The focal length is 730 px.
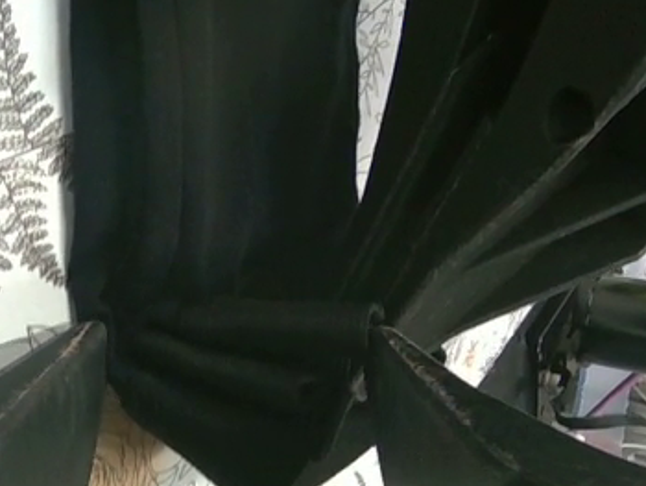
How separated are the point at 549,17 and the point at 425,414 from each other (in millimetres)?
67

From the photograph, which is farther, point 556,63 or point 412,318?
point 412,318

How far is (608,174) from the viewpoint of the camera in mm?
158

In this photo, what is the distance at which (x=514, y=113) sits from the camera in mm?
134

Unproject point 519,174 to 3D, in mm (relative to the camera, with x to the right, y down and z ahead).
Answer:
(35, -12, 136)

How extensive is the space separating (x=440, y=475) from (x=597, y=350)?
1.429 feet

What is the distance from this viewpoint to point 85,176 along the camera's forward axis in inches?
5.56

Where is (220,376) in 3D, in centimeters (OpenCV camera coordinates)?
(-2.1, 2.7, 14.8)

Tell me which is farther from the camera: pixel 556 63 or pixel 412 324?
pixel 412 324

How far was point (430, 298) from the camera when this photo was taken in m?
0.155

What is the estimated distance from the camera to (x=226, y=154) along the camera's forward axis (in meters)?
0.168

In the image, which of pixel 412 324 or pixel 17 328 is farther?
pixel 412 324

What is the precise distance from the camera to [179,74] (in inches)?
5.91

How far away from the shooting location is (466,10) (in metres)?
0.136

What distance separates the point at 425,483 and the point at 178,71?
3.72 inches

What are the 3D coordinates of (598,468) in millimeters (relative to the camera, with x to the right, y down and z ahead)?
(29, 24, 80)

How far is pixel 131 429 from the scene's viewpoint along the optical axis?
162 millimetres

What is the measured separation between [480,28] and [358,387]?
0.074 meters

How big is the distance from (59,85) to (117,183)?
0.074 ft

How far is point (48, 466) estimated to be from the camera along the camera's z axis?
10.3cm

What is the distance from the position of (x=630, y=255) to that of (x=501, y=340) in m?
0.224
